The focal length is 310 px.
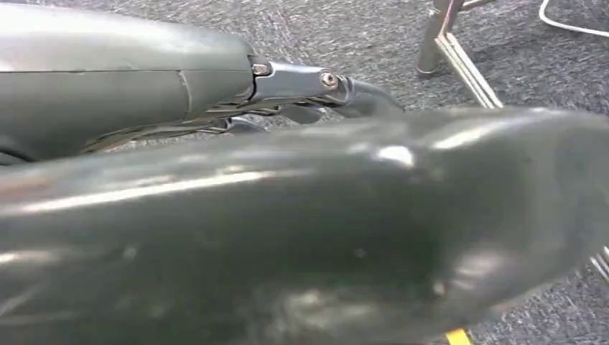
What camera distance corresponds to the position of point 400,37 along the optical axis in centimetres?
61.9

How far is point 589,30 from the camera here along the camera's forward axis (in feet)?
1.997

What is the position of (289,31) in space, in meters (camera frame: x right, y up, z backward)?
(-0.044, 0.303, -0.655)

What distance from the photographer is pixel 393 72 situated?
0.605 meters

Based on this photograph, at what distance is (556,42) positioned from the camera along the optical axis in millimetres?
619

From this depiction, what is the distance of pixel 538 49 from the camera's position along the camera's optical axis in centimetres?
62.3

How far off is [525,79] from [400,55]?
25.6 cm

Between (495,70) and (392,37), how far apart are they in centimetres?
22.3

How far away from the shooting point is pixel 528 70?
61.6 cm

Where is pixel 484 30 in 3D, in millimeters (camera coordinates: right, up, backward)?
(373, 307, -650)

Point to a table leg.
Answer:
(439, 37)

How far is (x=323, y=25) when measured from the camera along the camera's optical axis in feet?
2.124

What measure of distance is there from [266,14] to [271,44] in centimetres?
8.2

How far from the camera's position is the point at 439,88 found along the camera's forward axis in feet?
1.939

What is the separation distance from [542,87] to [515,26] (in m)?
0.148
